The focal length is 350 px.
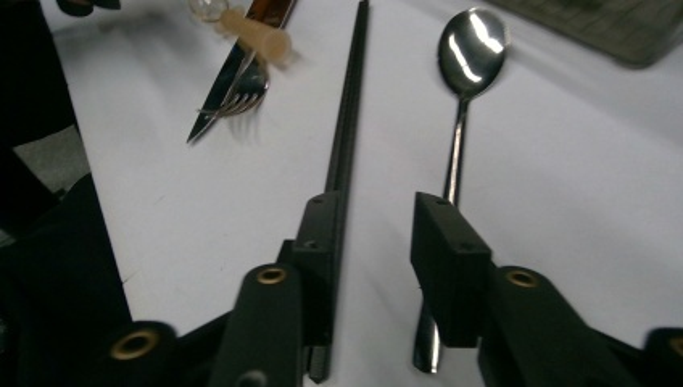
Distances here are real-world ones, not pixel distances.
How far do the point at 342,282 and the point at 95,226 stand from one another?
0.219 meters

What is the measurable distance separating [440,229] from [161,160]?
18.5 cm

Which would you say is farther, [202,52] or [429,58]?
[202,52]

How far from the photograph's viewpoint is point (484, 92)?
18.4 cm

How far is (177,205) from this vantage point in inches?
7.35

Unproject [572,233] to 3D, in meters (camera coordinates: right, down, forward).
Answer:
(0.090, 0.015, 0.136)

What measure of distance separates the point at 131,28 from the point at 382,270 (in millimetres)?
314

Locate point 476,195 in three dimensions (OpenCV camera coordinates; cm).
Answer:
(5.9, 0.1, 15.3)

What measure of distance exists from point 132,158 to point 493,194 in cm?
20.5

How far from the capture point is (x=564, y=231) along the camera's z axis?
0.136 meters

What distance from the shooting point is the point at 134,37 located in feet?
0.971

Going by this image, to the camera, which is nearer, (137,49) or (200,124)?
(200,124)

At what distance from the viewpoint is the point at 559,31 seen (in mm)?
192

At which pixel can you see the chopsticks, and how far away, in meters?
(342, 152), 0.178 meters

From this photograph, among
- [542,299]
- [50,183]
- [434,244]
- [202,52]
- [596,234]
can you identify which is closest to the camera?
[542,299]

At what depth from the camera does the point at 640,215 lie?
0.439 feet

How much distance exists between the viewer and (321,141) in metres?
0.189

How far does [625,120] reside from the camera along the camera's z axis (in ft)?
0.517
